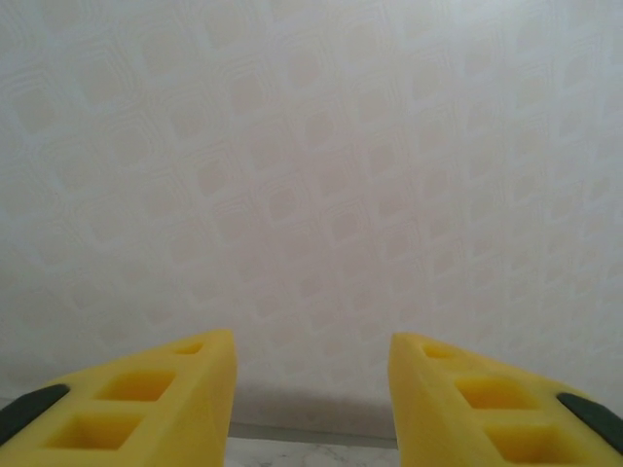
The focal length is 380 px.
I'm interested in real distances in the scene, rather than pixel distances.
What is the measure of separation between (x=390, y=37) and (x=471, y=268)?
0.260 metres

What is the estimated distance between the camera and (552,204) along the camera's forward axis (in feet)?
1.333

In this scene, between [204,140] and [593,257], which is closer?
[204,140]

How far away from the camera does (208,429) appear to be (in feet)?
0.240

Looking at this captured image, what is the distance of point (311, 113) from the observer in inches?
11.93

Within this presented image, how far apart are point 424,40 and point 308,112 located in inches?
4.21

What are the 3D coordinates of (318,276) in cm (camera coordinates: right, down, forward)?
(0.9, 4.5, 38.0)

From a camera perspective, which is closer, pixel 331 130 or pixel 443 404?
pixel 443 404

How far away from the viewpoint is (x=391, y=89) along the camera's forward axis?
308 millimetres

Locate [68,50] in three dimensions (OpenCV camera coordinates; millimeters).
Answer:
(-159, -120, 249)

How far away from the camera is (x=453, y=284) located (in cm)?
42.8

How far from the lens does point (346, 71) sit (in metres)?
0.294

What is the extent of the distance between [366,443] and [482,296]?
0.247 m

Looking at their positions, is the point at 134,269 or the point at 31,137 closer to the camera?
the point at 31,137

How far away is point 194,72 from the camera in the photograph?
0.271m

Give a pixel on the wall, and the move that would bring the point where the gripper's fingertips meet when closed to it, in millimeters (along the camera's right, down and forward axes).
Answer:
[311,196], offset (1, -61, 242)

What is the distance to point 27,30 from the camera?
0.786ft

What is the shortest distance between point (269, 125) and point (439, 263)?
234 millimetres
